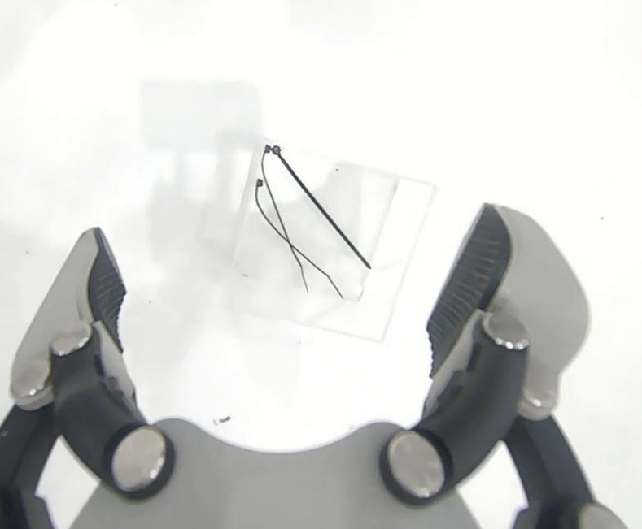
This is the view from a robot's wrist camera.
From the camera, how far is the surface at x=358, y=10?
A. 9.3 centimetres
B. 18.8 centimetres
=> B. 18.8 centimetres
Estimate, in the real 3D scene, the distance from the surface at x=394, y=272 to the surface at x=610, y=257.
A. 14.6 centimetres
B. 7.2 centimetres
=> A. 14.6 centimetres
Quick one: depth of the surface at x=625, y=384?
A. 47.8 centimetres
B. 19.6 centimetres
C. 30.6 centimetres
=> C. 30.6 centimetres
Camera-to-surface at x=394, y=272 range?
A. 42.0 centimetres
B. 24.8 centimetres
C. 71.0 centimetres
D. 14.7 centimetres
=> B. 24.8 centimetres
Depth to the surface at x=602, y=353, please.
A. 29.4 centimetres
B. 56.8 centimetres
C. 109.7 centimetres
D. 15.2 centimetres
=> A. 29.4 centimetres
